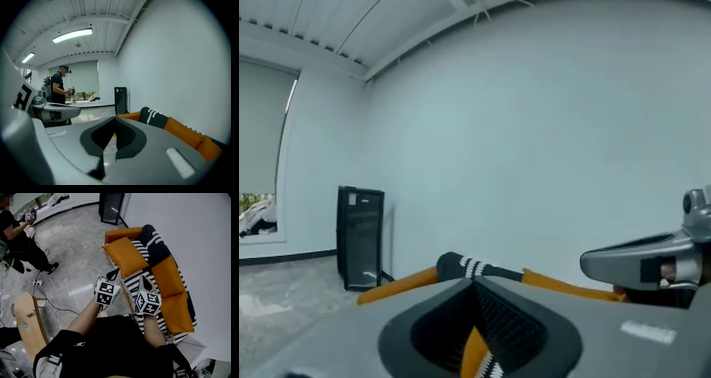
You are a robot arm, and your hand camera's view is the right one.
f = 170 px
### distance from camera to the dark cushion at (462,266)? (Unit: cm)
Maybe 102.3cm.

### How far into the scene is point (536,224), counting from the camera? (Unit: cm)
Point (536,224) sits about 88.6cm away.

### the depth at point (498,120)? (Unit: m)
Approximately 1.051m.

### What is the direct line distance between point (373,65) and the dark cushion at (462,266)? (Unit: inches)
It's about 108.7in.

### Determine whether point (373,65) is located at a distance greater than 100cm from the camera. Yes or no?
yes

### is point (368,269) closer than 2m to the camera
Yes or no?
yes

